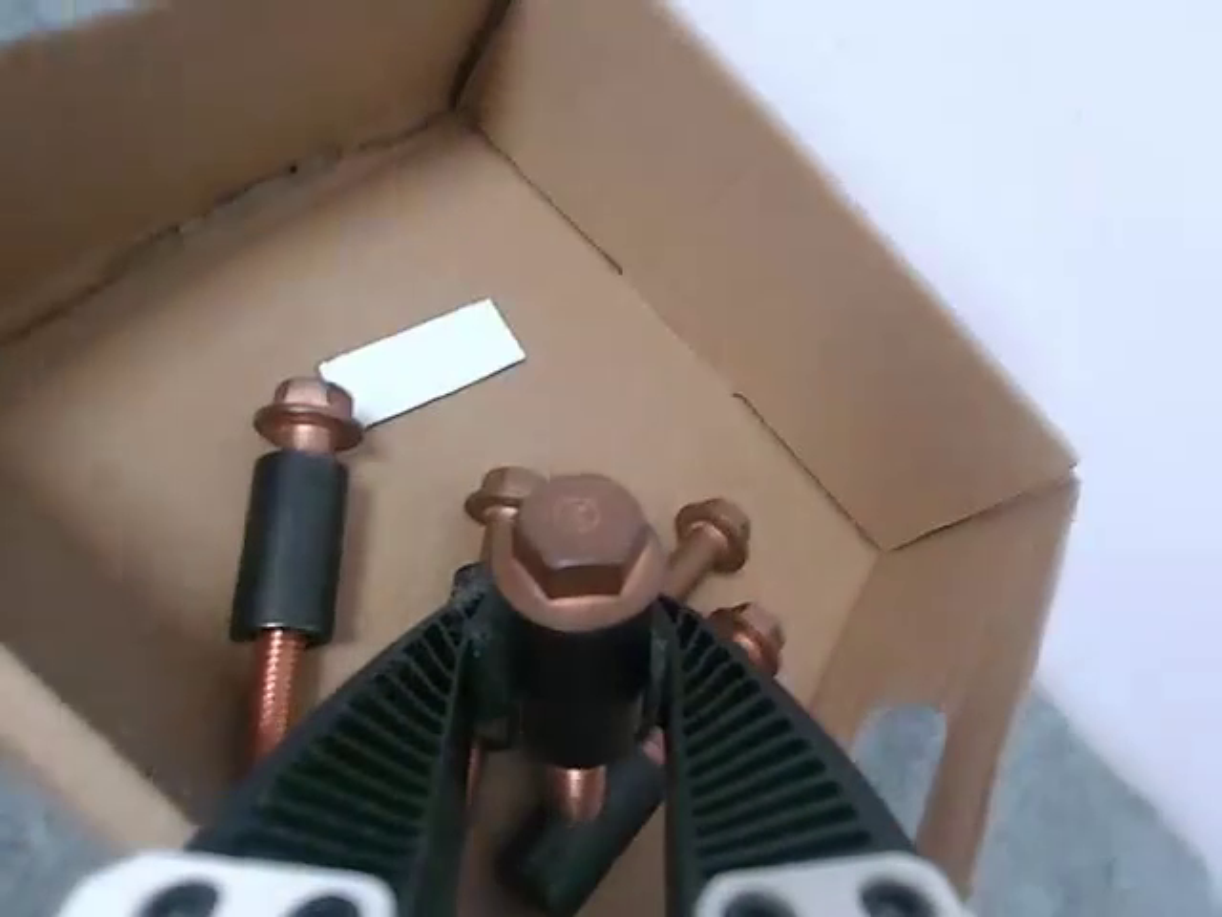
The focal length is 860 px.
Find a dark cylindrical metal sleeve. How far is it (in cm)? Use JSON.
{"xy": [298, 488], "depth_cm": 16.1}
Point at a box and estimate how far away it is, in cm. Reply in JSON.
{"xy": [252, 186], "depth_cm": 19.3}
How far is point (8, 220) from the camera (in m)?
0.14
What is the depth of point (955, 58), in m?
0.21
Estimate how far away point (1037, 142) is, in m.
0.21
